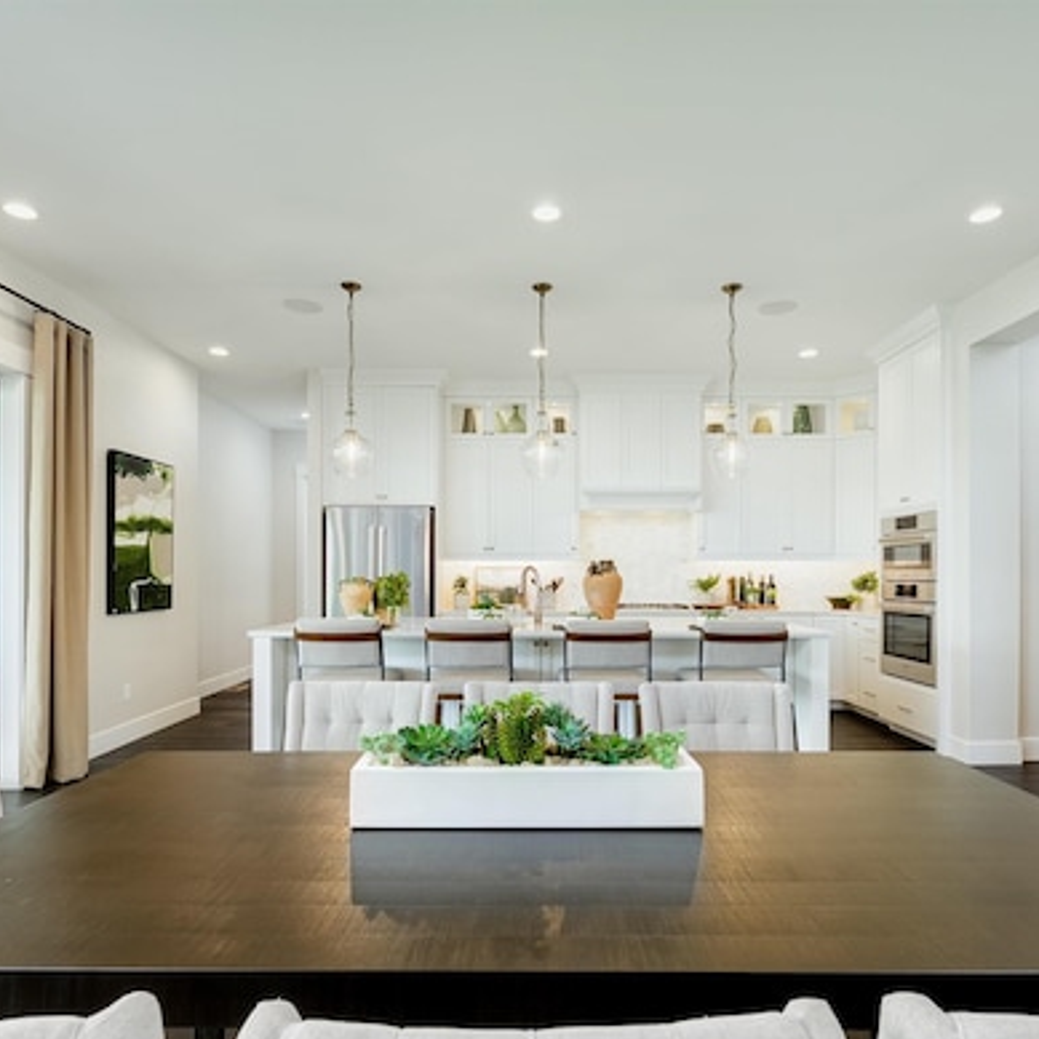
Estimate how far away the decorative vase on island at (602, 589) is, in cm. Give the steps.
Opposite edges: (603, 559), (603, 620)
Physical size ≈ 36.0 cm
Size in the image = 620 - 559 = 61 px
Focal length ≈ 780 px
Distance from the camera = focal length · physical size / size in the image = 780 · 36.0 / 61 = 460.3 cm
